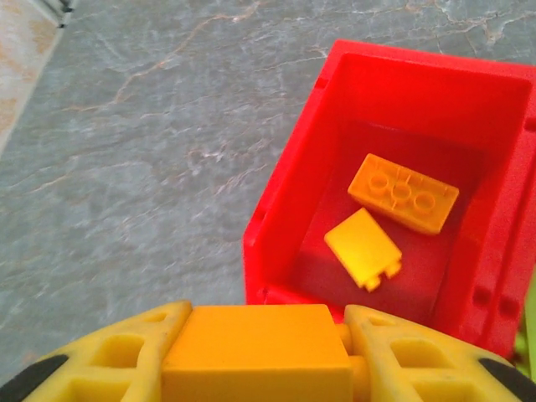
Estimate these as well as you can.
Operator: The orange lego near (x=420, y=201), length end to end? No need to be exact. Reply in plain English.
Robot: 6 cm or so.
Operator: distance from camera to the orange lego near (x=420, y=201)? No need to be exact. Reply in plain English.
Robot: Maybe 21 cm.
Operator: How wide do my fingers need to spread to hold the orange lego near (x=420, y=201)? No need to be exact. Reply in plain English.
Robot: That'd be about 3 cm.
